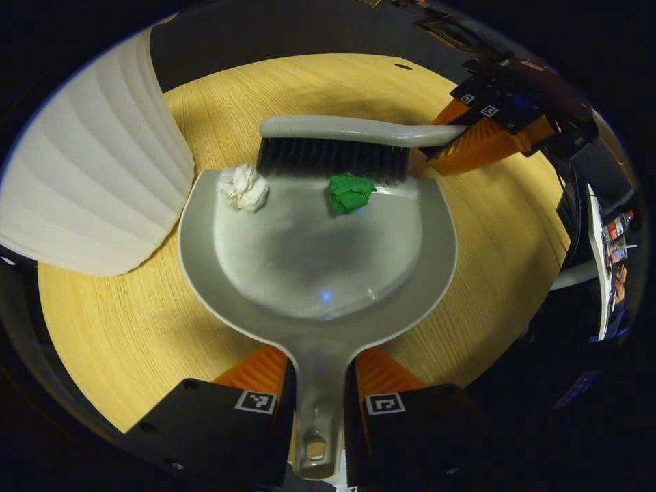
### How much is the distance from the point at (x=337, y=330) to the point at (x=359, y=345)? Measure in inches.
0.9 in

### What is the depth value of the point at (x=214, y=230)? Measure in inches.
6.1 in

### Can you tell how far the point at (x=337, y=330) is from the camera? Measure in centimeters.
12.8 cm

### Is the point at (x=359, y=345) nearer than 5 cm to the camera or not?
No

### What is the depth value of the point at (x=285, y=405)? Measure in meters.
0.065 m

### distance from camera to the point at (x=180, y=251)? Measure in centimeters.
11.5 cm

